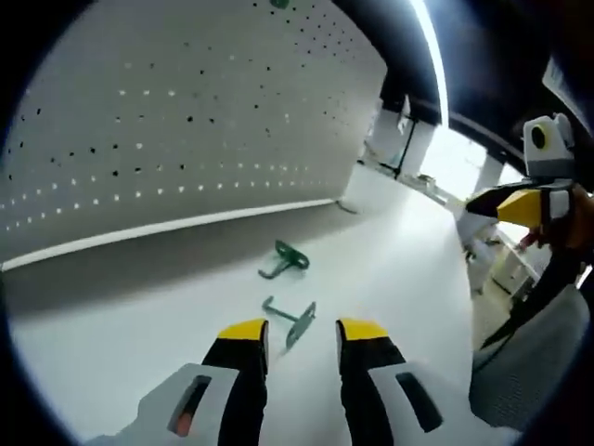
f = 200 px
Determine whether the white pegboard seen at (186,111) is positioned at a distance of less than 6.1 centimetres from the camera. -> No
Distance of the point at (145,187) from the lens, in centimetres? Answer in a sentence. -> From the lens, the point at (145,187) is about 15.4 centimetres away.
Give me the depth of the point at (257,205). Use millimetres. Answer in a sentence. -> Along the camera's viewing axis, the point at (257,205) is 291 millimetres out.
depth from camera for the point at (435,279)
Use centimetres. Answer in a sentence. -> In camera coordinates, the point at (435,279) has a depth of 27.9 centimetres.
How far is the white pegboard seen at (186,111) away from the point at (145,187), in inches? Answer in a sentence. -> The point at (145,187) lies at a distance from the white pegboard seen at (186,111) of about 3.4 inches.
